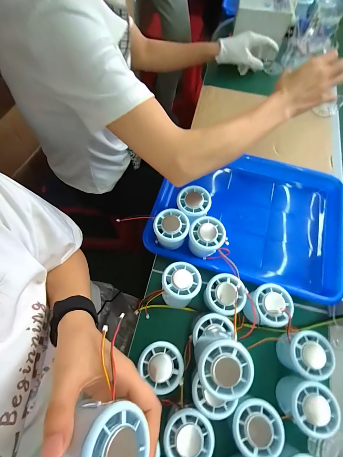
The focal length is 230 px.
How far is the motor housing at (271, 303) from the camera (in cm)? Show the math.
Edges: (243, 308), (294, 308)
Actual span: about 7.9 cm
Span in the image = 294 - 243 = 51 px
Distance from the camera = focal length * actual span / span in the image = 230 * 7.9 / 51 = 35.6 cm
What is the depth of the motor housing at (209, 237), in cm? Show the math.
Edges: (205, 216), (204, 258)
Actual span: about 7.1 cm
Span in the image = sqrt((205 - 204)^2 + (258 - 216)^2) = 42 px
Distance from the camera = focal length * actual span / span in the image = 230 * 7.1 / 42 = 38.9 cm
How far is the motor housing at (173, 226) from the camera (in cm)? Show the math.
Edges: (171, 208), (171, 249)
Actual span: about 6.9 cm
Span in the image = 249 - 208 = 41 px
Distance from the camera = focal length * actual span / span in the image = 230 * 6.9 / 41 = 38.7 cm
